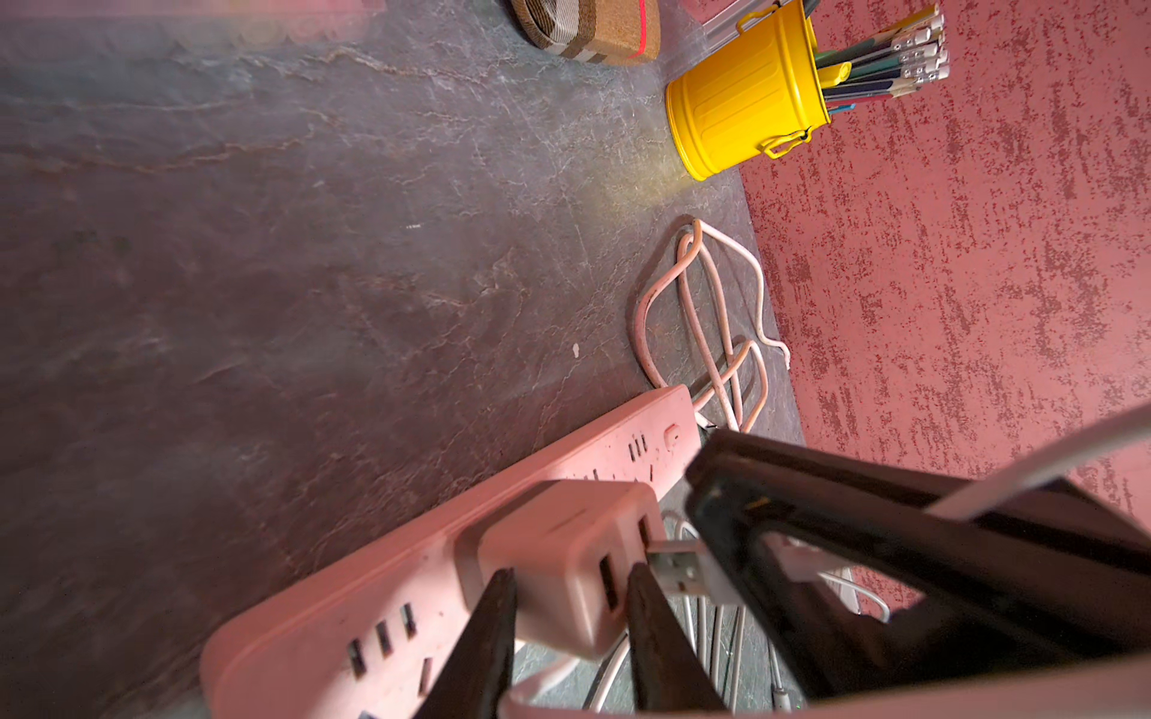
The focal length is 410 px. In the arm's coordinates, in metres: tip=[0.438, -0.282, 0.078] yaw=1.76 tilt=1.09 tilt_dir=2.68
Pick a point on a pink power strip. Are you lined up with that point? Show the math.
Pink power strip: pixel (342, 650)
Going straight down, the gripper lands at: (571, 585)
Error right in the image ≈ -0.036 m
Error up in the image ≈ -0.011 m
Image right, in the arm's axes = (cos(yaw), sin(yaw)) = (cos(1.76), sin(1.76)) = (-0.188, 0.982)
Image up, in the arm's axes = (-sin(yaw), cos(yaw)) = (-0.982, -0.188)
Move = error right * image right + error up * image up = -0.036 * (-0.188, 0.982) + (-0.011) * (-0.982, -0.188) = (0.018, -0.033) m
New position = tip + move = (0.438, -0.282) + (0.018, -0.033) = (0.456, -0.315) m
Length of the move = sqrt(0.018^2 + (-0.033)^2) = 0.038 m
Lined up (within 0.02 m)? 0.038 >= 0.02, so no
